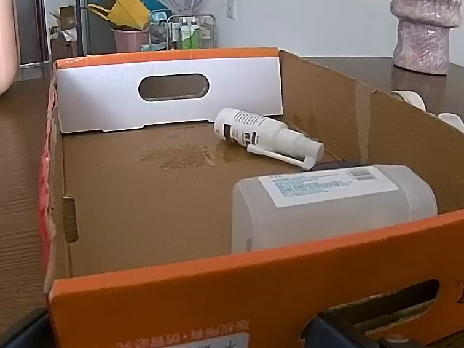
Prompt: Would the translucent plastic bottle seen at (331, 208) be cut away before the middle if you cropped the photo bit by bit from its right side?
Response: Yes.

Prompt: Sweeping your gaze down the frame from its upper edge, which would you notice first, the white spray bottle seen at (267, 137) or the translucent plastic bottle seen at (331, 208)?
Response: The white spray bottle.

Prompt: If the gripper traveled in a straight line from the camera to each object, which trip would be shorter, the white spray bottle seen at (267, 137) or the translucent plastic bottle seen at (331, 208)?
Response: The translucent plastic bottle.

